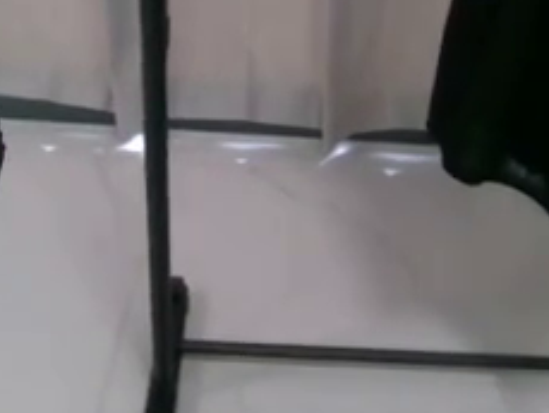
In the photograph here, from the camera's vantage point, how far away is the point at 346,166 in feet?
4.934

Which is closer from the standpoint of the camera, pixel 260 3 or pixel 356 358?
pixel 356 358

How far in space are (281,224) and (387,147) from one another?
0.346 metres

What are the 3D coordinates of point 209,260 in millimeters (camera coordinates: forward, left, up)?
(1242, 104, -85)

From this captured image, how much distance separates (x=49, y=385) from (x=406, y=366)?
0.471 m

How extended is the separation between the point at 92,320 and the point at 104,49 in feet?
1.896

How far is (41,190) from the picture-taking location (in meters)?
1.358

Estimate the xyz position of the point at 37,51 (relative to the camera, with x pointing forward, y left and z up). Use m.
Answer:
(1.531, 0.478, 0.311)

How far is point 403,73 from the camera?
1.552m

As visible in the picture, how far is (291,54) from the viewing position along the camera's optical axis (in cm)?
152.3

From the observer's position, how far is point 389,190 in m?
1.444

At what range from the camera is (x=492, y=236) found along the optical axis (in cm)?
135.3

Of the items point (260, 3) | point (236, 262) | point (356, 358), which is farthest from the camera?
point (260, 3)

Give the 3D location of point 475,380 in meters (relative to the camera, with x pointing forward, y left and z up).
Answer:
(1.070, -0.266, -0.230)

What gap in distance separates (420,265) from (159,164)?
596 mm

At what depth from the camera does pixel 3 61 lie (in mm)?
1546

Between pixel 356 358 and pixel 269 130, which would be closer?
pixel 356 358

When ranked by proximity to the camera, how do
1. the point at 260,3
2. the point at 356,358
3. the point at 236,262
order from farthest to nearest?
the point at 260,3
the point at 236,262
the point at 356,358

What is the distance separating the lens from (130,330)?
3.588 ft

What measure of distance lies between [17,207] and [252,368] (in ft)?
1.740

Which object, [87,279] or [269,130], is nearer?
[87,279]

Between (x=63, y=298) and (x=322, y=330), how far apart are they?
376 millimetres

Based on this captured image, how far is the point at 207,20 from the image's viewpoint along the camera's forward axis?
1.498 m
